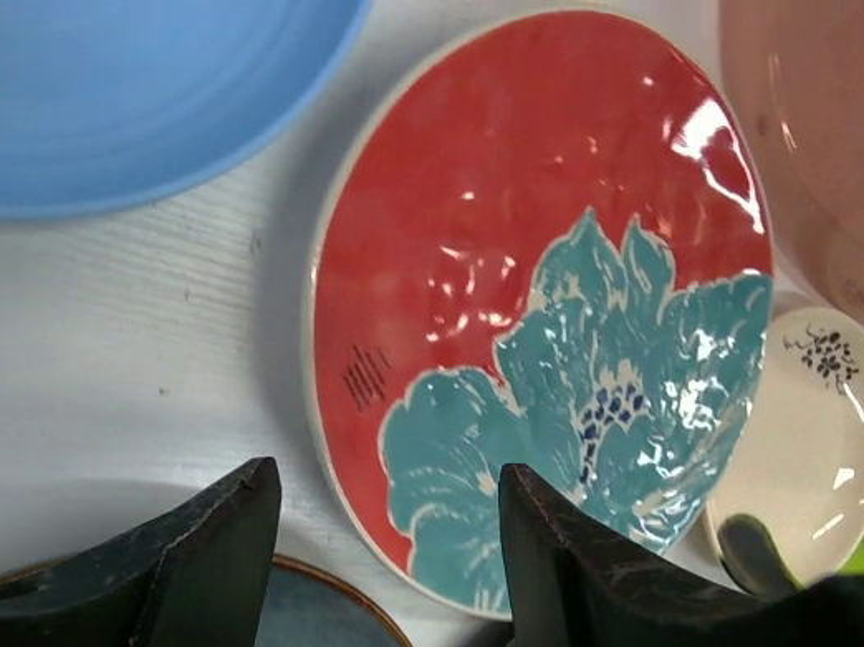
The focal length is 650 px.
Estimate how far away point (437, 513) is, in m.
0.226
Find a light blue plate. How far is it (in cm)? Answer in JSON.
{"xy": [42, 108], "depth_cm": 15.7}
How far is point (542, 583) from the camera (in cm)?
9.9
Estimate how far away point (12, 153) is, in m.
0.154
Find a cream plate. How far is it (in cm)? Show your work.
Position in the image: (806, 472)
Edges: (776, 546), (855, 323)
Span in pixels = sqrt((855 - 776)**2 + (546 - 323)**2) = 237 px
Actual span ~ 12.6 cm
Depth = focal length * actual span / span in pixels = 650 * 12.6 / 237 = 34.6 cm
